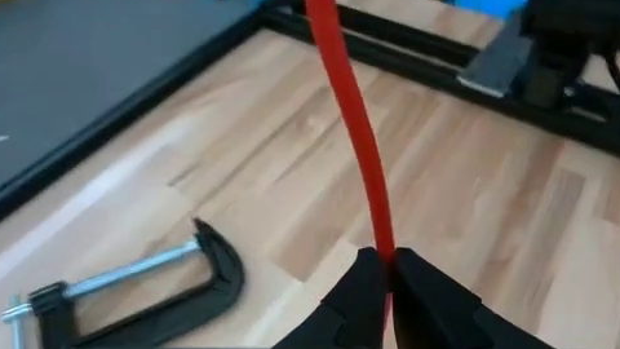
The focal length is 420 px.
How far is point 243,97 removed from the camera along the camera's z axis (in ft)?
1.61

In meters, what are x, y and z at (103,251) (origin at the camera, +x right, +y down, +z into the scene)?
(-0.177, 0.067, 0.370)

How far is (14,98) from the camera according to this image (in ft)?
6.32

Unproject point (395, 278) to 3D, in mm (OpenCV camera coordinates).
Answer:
(19, 22, 88)

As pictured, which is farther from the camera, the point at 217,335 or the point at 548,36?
the point at 548,36

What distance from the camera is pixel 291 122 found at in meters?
0.46

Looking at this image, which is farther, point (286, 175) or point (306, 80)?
point (306, 80)

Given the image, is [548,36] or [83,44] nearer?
[548,36]

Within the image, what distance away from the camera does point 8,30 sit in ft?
7.63

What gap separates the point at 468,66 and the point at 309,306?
0.32 meters

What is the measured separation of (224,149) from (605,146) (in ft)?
1.24

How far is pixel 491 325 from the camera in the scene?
62 mm

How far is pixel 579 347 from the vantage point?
27.7 centimetres

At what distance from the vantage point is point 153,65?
2033 millimetres

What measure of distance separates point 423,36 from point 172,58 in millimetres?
1782

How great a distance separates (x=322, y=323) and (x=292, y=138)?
381 millimetres

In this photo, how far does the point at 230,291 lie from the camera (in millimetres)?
319

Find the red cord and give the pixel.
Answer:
[350,105]
